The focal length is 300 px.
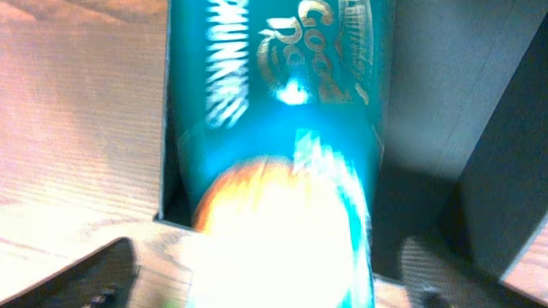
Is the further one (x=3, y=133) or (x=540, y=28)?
(x=3, y=133)

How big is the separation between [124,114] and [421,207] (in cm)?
25.5

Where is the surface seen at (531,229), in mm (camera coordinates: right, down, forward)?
(123, 36, 146)

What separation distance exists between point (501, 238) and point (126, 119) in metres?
0.273

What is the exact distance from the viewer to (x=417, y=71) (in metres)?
0.199

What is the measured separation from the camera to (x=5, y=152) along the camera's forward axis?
11.23 inches

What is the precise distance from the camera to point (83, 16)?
0.218 m

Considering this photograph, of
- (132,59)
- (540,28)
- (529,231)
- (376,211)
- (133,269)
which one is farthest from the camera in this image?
(376,211)

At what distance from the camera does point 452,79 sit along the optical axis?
0.648 feet

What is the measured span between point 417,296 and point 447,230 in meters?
0.164

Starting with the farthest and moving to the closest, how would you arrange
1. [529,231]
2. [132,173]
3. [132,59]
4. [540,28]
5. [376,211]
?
[132,173]
[376,211]
[132,59]
[540,28]
[529,231]

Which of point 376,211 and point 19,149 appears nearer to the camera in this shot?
point 376,211

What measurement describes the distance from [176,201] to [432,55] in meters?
0.193

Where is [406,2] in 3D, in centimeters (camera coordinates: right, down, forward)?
(8.1, -9.4, 18.4)

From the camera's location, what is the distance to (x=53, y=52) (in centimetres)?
23.4

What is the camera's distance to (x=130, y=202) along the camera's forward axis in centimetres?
28.5

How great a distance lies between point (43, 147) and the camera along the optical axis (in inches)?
10.83

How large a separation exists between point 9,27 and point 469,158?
370mm

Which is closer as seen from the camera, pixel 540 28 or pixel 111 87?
pixel 540 28

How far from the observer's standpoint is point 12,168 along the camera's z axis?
29.2 centimetres

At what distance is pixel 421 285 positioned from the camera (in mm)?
81

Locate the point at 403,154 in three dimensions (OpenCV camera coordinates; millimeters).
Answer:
(96, 0, 223)
